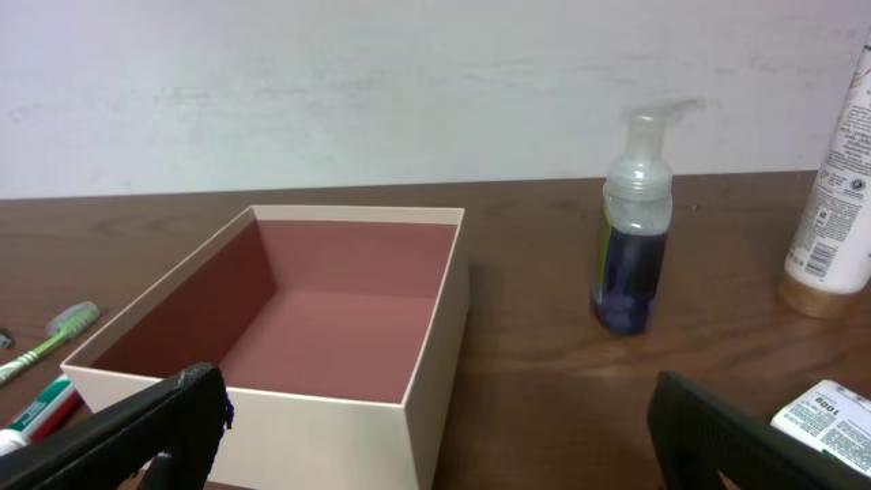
hand lateral shift for the toothbrush	12 inches left
the toothbrush along-axis offset from the gripper tips	10 inches
